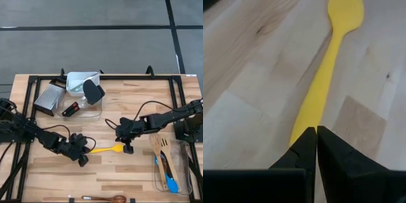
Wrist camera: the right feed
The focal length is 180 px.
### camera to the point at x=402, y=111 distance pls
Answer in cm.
about 18.4 cm

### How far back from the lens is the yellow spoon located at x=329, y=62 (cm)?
about 17.4 cm

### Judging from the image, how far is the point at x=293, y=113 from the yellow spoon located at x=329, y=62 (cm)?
about 6.3 cm

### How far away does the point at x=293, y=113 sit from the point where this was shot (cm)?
about 14.6 cm

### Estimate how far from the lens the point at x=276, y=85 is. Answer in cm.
about 14.9 cm

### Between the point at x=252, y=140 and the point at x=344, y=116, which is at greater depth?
the point at x=344, y=116

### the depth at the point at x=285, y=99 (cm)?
about 14.7 cm

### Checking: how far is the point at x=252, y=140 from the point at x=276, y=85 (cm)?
about 4.7 cm

